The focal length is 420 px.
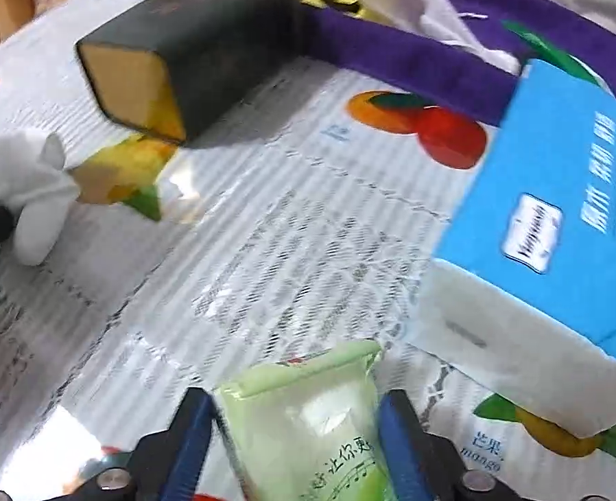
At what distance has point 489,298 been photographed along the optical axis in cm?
11.0

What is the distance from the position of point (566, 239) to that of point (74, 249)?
20.2cm

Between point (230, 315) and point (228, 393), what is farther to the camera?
point (230, 315)

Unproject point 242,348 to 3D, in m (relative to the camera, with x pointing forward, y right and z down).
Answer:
(0.153, -0.024, 0.036)

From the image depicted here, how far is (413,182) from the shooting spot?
8.06 inches

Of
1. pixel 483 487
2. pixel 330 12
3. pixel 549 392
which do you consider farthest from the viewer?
pixel 330 12

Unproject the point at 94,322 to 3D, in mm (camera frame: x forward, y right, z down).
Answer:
(159, -90, 29)

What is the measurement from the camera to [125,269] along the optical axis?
0.174 m

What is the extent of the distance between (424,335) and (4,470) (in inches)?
6.89

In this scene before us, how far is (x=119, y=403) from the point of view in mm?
140

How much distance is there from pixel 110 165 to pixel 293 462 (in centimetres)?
18.7

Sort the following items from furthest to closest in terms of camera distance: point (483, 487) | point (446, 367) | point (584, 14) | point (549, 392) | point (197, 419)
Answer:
point (584, 14), point (446, 367), point (549, 392), point (197, 419), point (483, 487)

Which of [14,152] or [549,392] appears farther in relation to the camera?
[14,152]

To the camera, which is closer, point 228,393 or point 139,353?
point 228,393

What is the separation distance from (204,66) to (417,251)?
0.138 metres

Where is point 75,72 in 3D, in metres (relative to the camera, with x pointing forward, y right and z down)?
(0.284, -0.185, -0.149)

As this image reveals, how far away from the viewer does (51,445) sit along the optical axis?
0.421 ft

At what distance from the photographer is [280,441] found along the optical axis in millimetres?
106

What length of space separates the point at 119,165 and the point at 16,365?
0.394ft

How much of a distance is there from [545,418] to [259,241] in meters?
0.138

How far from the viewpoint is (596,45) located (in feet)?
0.942

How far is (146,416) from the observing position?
13.8 centimetres

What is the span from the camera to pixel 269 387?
11.3 cm
